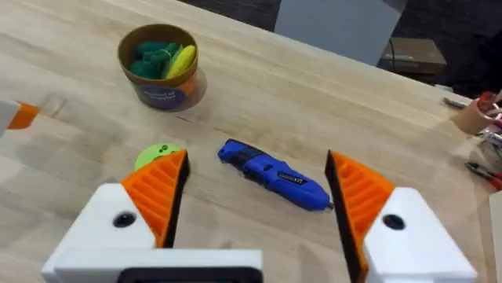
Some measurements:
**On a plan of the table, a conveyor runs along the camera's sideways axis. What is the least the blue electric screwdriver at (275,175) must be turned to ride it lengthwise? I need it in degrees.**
32

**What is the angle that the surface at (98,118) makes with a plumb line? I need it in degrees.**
90

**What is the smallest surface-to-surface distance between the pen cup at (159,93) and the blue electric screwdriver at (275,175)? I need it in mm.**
118

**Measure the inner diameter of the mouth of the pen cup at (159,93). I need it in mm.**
133

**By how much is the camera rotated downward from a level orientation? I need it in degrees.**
61

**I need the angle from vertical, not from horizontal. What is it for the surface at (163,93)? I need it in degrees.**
4

